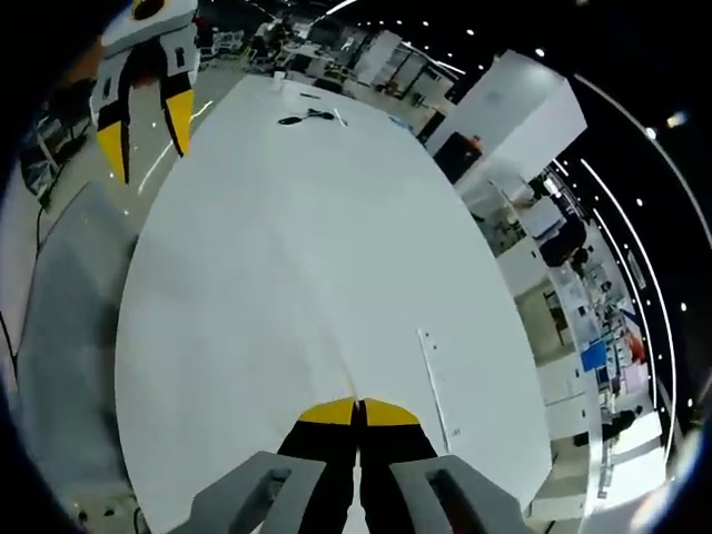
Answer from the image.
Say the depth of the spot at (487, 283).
75.5 centimetres

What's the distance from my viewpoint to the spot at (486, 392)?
49.8 centimetres

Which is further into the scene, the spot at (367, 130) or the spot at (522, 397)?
the spot at (367, 130)

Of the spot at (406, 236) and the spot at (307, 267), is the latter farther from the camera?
no

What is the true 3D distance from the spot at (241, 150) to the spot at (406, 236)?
52.8 centimetres

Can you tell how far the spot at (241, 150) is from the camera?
51.3 centimetres

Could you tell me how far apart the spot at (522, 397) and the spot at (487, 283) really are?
42.8 centimetres

